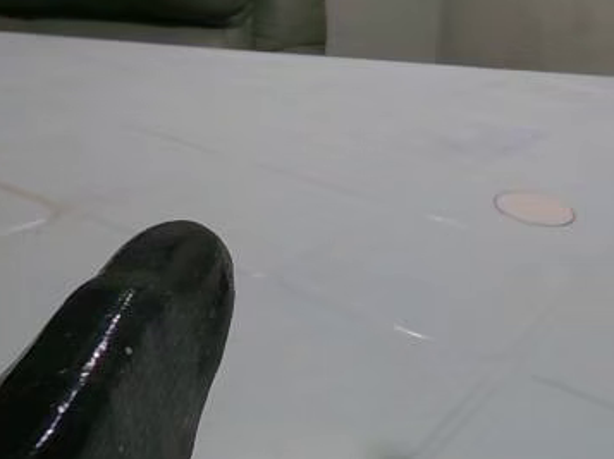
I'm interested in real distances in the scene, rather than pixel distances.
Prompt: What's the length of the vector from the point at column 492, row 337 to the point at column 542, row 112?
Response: 48.5 centimetres.

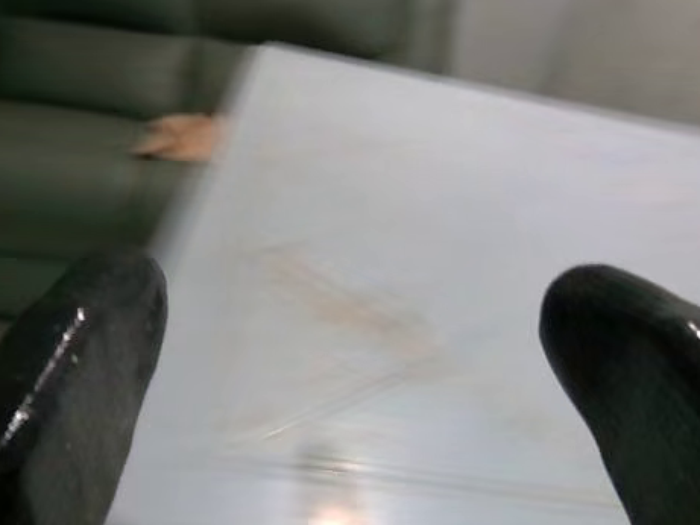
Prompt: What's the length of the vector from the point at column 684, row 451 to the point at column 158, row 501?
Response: 15.5 centimetres.

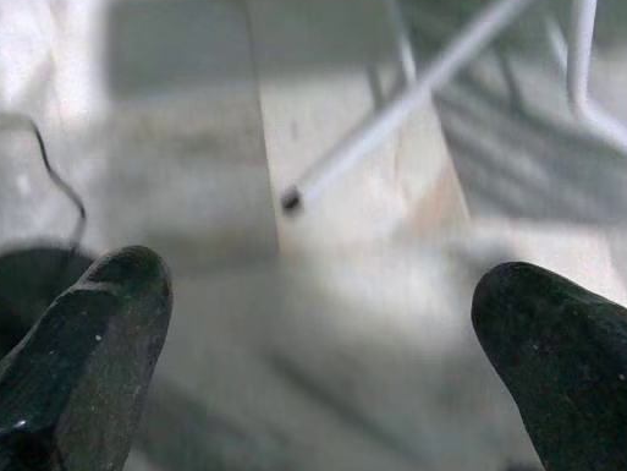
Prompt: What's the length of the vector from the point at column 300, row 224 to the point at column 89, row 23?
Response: 54.3 centimetres.

